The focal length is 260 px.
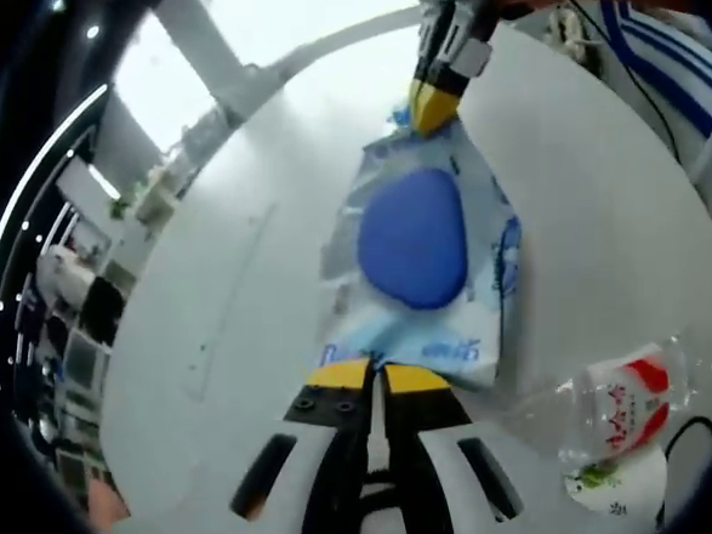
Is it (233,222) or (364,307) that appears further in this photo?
(233,222)

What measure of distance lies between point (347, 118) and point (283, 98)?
0.676 metres

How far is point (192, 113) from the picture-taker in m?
2.426

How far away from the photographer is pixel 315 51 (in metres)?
1.634

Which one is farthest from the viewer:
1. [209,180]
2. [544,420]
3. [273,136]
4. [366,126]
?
[209,180]

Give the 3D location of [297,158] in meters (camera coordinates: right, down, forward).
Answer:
(-0.104, -0.188, 0.415)

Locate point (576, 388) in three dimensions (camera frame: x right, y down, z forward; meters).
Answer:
(0.132, 0.078, 0.100)

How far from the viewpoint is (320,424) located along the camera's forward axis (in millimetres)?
70

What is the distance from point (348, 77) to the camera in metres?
0.645

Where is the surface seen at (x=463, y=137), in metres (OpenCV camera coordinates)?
(0.084, -0.101, 0.172)

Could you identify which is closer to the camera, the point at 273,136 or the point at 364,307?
the point at 364,307

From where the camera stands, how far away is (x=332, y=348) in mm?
139

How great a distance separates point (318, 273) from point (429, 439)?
0.199 meters

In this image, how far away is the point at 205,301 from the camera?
0.316 metres

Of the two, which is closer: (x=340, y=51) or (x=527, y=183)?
(x=527, y=183)

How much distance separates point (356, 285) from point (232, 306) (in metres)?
0.194

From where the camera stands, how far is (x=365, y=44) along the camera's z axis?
1070mm

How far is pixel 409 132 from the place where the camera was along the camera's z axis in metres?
0.202

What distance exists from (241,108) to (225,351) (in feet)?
3.971

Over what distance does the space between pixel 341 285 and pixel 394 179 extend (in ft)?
0.315

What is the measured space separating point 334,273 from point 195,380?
0.777ft

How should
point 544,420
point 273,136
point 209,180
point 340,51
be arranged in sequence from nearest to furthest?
1. point 544,420
2. point 273,136
3. point 209,180
4. point 340,51

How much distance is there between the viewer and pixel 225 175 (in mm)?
587
